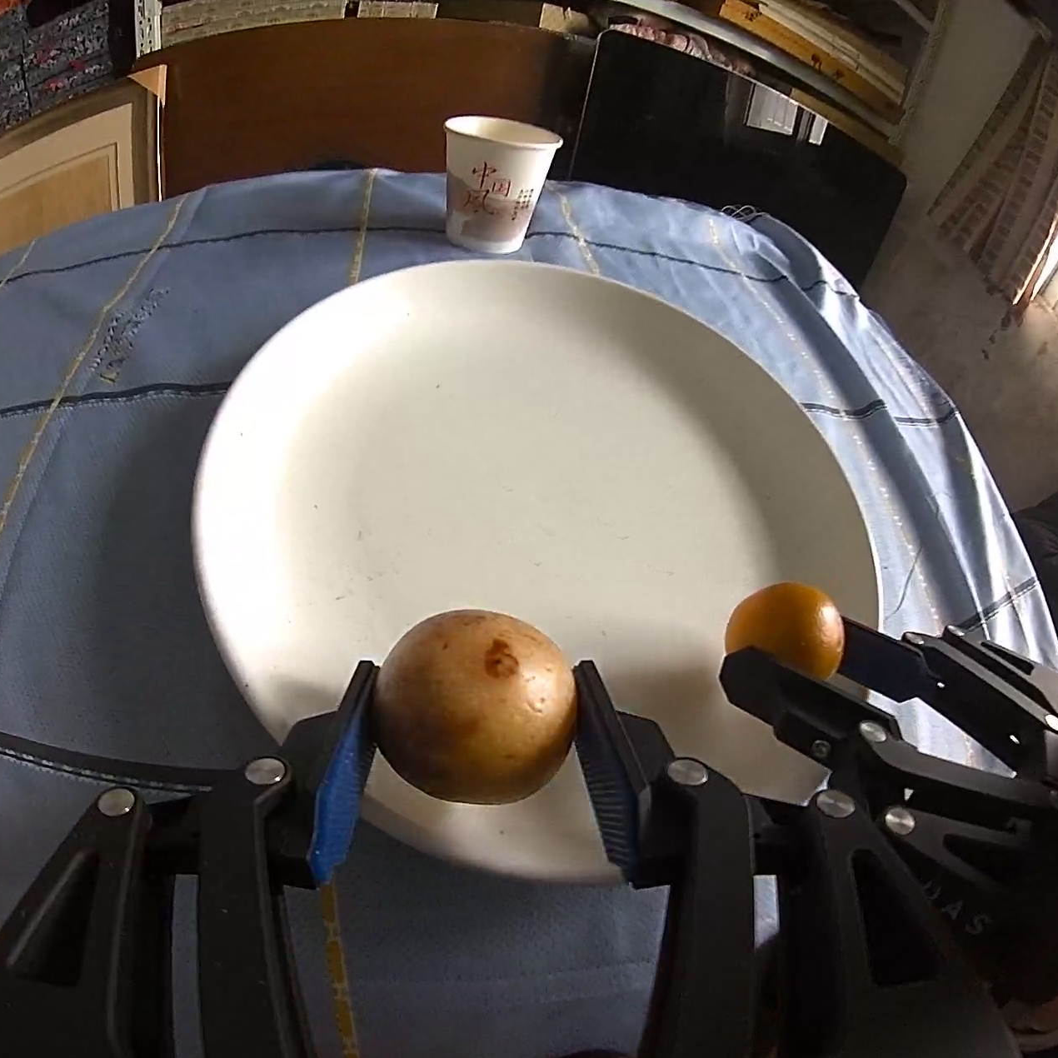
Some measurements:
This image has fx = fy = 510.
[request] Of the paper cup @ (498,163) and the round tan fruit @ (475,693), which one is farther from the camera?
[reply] The paper cup.
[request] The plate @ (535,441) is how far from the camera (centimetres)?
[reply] Approx. 20.4 centimetres.
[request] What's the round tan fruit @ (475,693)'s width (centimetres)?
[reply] Approx. 4.2 centimetres.
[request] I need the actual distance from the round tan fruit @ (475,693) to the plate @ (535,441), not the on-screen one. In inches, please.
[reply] Approx. 5.2 inches.
